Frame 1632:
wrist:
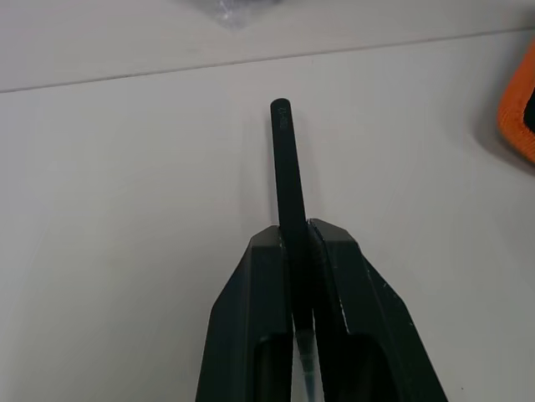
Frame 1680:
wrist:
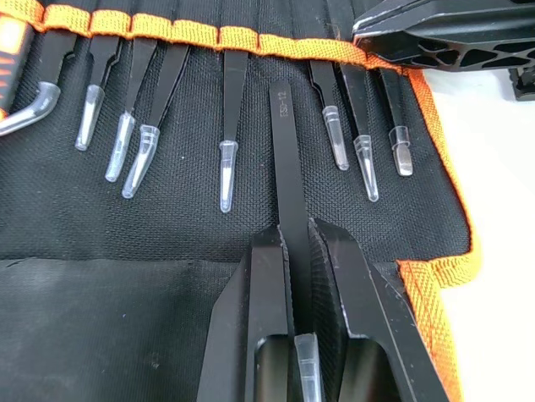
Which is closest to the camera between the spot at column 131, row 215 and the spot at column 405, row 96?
spot at column 131, row 215
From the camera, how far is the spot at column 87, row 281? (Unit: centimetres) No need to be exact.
10
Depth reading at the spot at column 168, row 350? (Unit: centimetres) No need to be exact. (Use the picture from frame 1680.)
9
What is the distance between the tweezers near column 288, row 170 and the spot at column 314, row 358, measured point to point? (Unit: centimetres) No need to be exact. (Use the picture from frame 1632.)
6
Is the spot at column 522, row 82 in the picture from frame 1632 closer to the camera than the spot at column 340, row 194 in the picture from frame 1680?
No.
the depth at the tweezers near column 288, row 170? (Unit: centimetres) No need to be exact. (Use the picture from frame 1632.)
11
